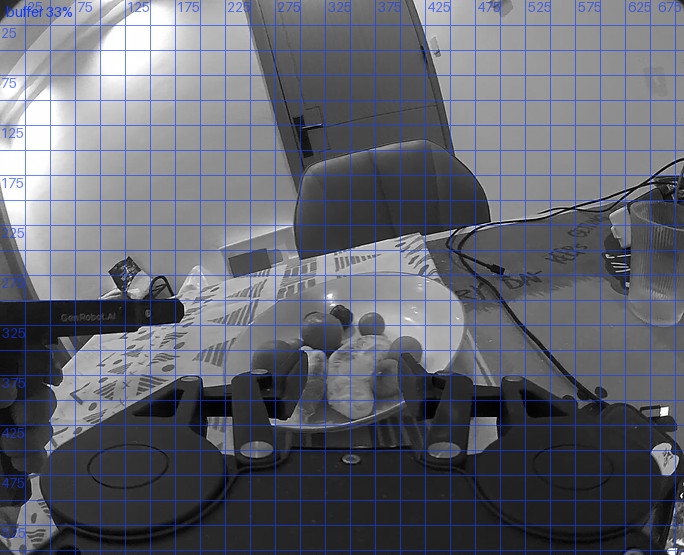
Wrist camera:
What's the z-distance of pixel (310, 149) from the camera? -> about 158.6 centimeters
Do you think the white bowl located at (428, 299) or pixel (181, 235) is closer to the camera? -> the white bowl located at (428, 299)
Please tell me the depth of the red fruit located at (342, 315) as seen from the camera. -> about 31.2 centimeters
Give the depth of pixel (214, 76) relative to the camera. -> about 137.6 centimeters
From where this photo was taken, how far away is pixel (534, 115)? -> about 77.2 centimeters
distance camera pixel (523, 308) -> about 28.4 centimeters
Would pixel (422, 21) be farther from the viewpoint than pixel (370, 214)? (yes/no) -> yes
